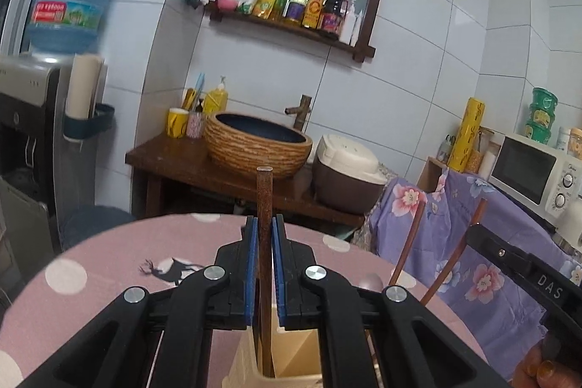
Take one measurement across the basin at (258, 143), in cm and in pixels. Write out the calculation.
Real size ≈ 35.0 cm
Opposite edges: (203, 131), (304, 164)
Apparent size = √((304 - 203)² + (164 - 131)²) = 106 px
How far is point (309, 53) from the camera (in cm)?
107.6
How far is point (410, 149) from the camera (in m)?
1.19
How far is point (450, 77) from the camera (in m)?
1.06
